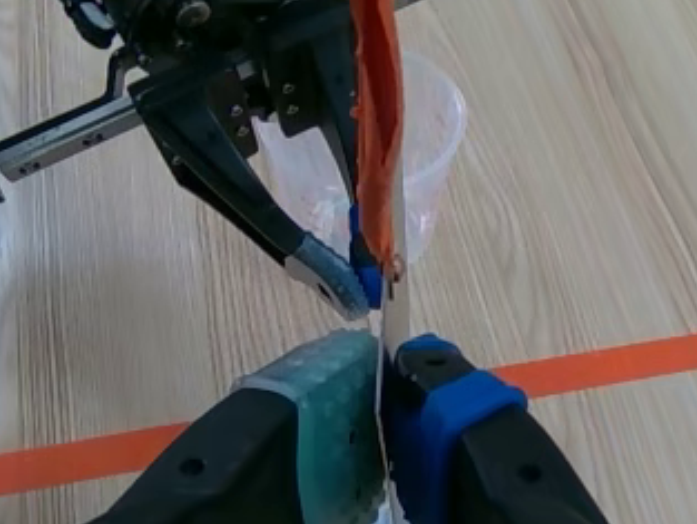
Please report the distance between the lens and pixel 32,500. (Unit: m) About 0.394 metres from the camera.
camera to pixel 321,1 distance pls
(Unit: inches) Depth: 10.7 inches.
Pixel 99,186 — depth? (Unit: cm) Its depth is about 49.0 centimetres.
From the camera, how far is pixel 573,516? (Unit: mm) It's 76 millimetres away.
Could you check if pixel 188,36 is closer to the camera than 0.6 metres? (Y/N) Y
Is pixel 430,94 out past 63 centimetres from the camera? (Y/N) N
